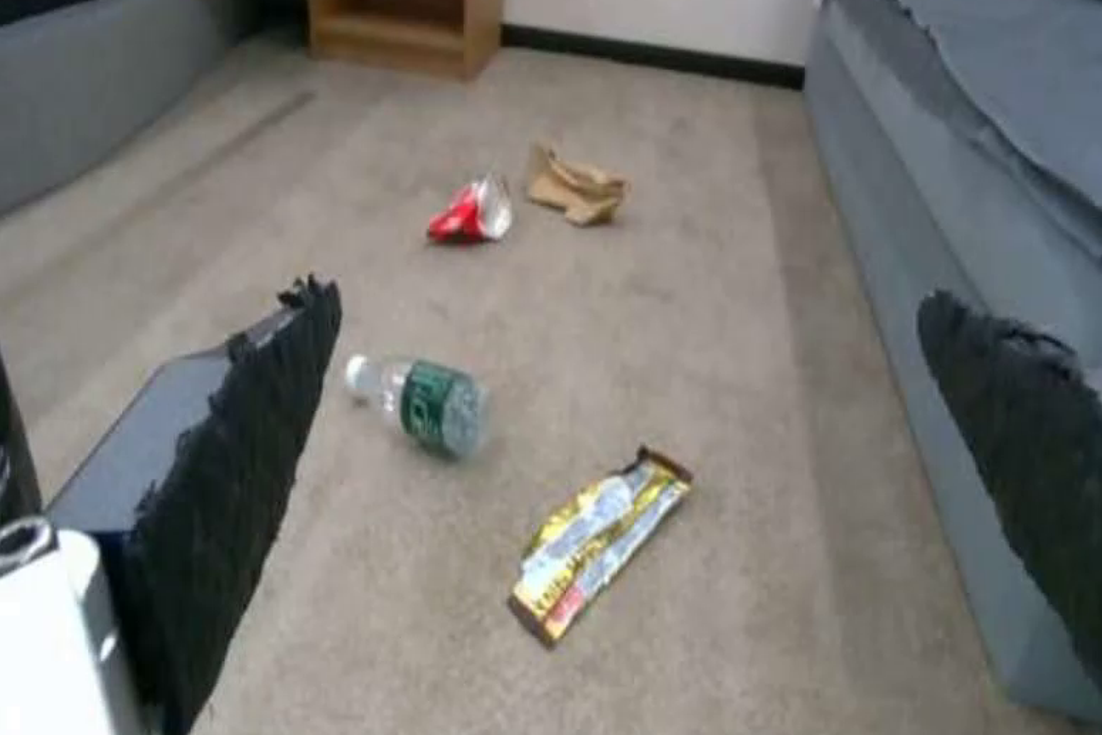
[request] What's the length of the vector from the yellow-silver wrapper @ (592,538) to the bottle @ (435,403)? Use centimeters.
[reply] It's about 17.6 centimeters.
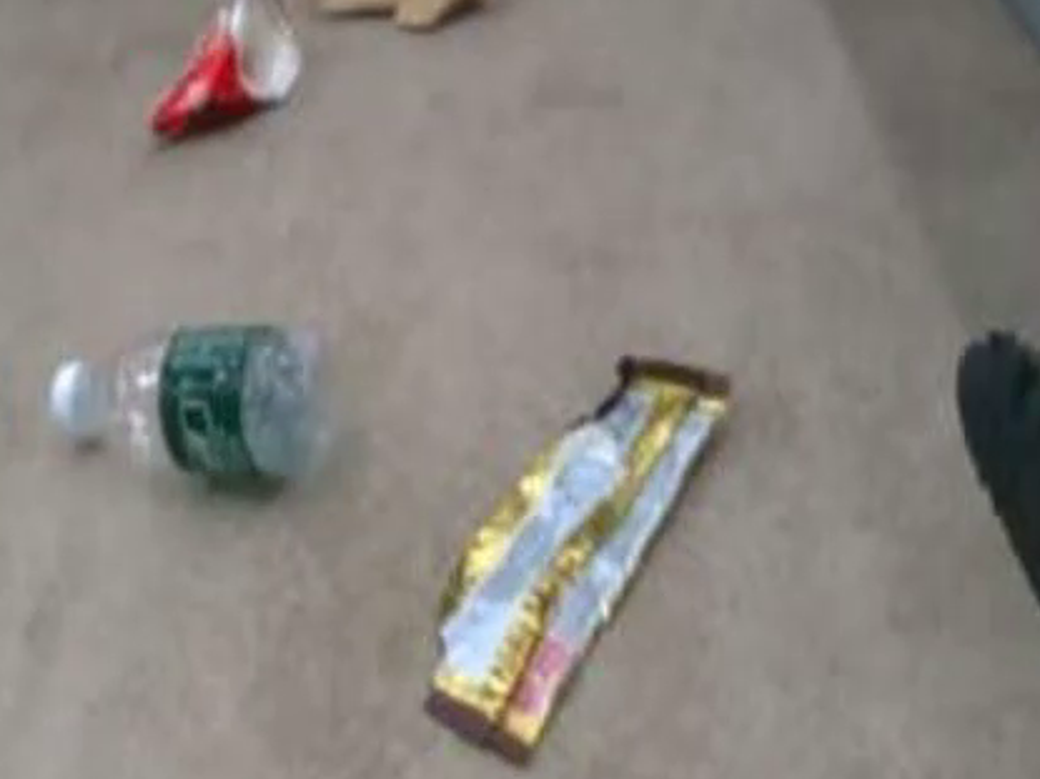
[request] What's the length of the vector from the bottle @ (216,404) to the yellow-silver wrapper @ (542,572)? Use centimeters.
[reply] It's about 17.5 centimeters.
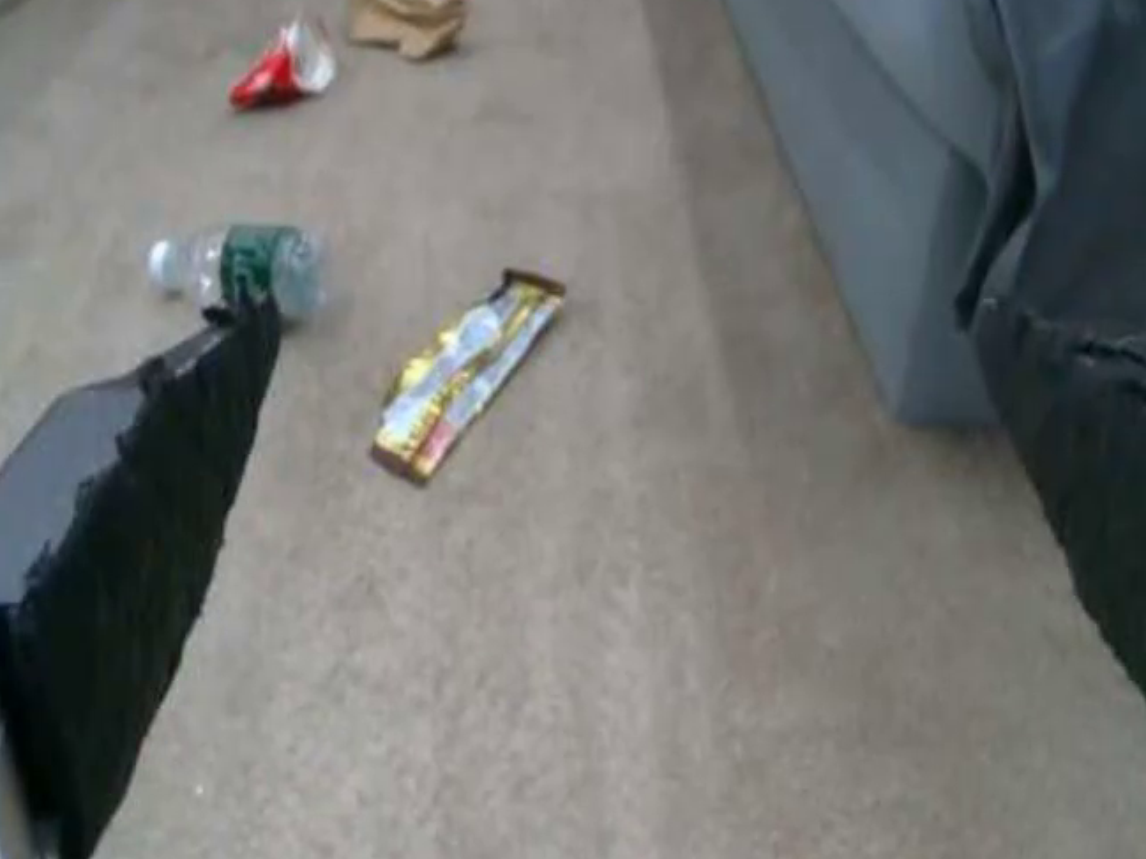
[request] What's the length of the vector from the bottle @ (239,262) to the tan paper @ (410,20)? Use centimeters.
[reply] It's about 53.3 centimeters.
